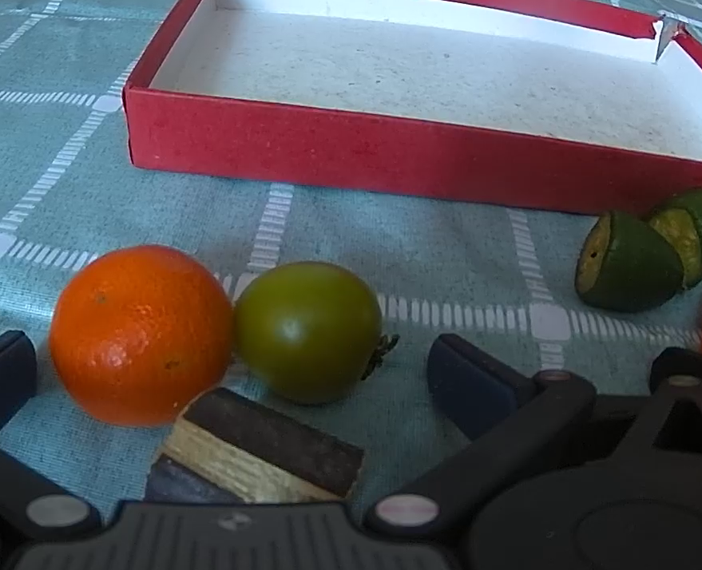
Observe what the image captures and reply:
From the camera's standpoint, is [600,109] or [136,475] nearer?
[136,475]

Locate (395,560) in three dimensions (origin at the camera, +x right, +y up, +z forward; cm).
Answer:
(0.6, -3.0, 6.0)

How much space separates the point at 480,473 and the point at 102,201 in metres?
0.167

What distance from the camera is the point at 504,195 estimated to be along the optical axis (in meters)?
0.214

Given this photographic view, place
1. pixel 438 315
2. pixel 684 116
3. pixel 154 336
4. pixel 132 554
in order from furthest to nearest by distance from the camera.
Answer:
1. pixel 684 116
2. pixel 438 315
3. pixel 154 336
4. pixel 132 554

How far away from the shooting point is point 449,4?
335mm

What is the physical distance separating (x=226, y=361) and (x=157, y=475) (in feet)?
0.121

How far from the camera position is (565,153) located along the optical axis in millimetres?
198

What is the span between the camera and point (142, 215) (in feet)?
0.630

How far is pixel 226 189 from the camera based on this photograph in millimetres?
208

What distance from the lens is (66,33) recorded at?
0.966 ft

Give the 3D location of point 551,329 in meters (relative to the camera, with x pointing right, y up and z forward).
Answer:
(0.063, -0.015, 0.178)

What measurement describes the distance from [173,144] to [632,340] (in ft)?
0.557

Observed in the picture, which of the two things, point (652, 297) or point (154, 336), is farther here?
point (652, 297)

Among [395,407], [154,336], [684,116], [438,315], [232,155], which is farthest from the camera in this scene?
[684,116]

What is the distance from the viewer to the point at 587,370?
168 millimetres

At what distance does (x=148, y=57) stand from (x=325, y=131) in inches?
3.11

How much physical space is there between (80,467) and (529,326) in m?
0.131

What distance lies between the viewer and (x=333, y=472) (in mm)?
104

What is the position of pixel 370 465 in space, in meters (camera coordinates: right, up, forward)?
(0.006, -0.043, 0.139)

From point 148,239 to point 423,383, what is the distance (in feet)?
0.318

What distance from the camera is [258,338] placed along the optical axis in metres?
0.134

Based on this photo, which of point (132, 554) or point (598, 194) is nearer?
point (132, 554)
